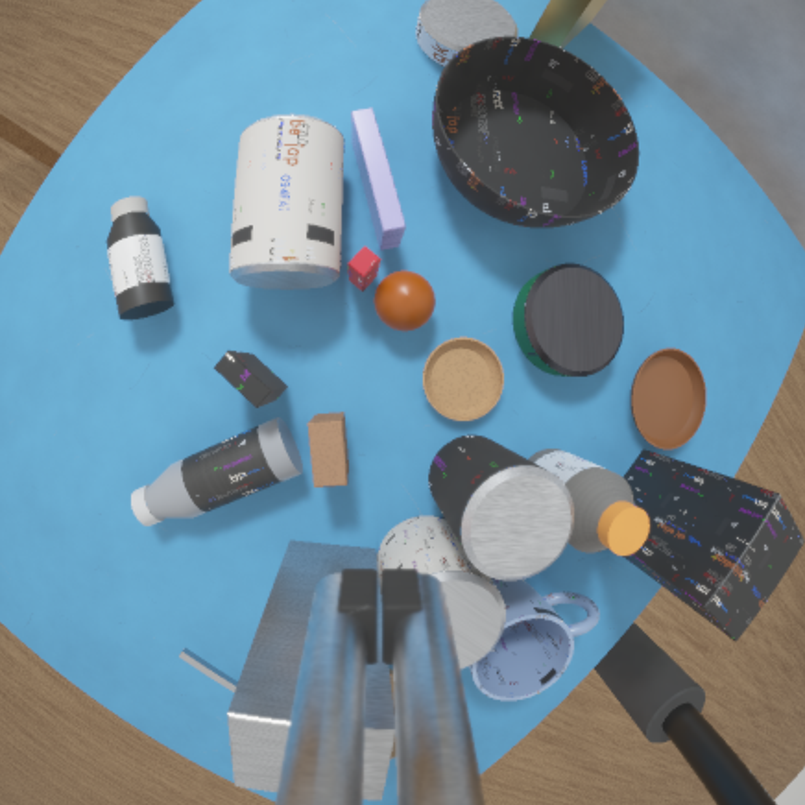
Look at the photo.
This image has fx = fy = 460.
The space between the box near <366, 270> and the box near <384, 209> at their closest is 1.7 centimetres.
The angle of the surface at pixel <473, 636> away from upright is 90°.
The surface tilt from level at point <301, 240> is 24°.
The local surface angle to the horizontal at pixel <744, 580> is 0°.
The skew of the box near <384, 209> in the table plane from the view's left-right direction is 77°.
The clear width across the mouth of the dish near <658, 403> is 8.4 centimetres.
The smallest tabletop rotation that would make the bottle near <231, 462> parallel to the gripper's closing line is 22°.
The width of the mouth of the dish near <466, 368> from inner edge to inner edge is 5.8 centimetres.
